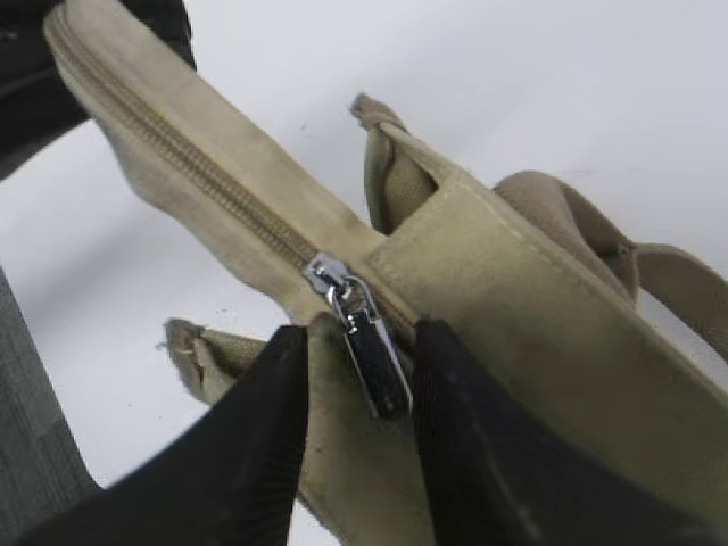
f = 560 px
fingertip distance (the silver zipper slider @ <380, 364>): 0.5 cm
